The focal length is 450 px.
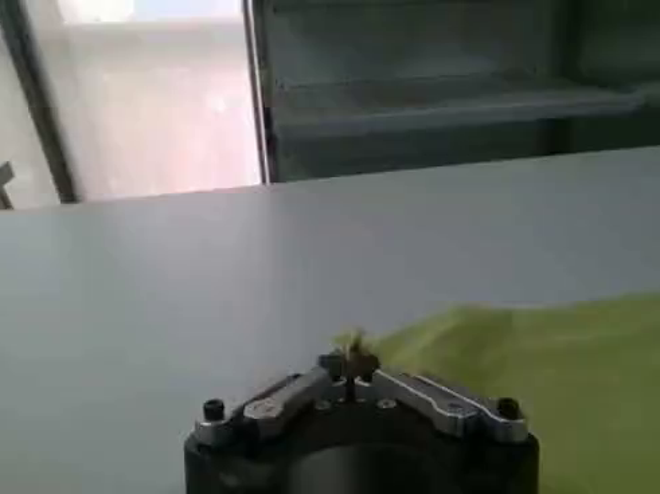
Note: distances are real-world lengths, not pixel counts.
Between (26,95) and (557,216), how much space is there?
5.206 ft

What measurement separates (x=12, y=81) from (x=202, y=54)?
0.60 m

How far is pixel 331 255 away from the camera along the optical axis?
0.32 meters

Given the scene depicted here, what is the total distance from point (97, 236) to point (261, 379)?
232 mm

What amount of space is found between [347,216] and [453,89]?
3.167ft

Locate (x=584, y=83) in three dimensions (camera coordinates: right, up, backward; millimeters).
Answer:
(709, 455, -1251)

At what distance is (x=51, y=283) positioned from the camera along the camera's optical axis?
0.30 metres

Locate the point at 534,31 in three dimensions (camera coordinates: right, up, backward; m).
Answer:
(0.607, 0.641, -1.331)

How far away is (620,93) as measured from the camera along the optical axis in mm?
1136

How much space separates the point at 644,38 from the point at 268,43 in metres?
0.95

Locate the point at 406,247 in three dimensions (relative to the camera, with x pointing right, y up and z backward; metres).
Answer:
(0.057, -0.001, -0.333)

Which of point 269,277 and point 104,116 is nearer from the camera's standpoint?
point 269,277

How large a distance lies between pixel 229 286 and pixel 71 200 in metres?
1.53

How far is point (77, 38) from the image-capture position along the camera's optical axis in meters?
1.34

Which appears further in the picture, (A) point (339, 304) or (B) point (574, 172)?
(B) point (574, 172)

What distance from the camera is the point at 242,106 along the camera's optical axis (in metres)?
1.48

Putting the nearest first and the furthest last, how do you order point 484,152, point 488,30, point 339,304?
1. point 339,304
2. point 488,30
3. point 484,152

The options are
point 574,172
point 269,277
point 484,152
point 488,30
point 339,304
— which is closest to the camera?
point 339,304

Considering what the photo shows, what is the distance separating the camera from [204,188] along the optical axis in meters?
1.59

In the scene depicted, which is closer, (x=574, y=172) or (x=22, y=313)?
(x=22, y=313)

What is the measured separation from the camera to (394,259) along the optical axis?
317mm

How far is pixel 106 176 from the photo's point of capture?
1540mm

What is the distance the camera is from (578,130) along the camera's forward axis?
135.1cm
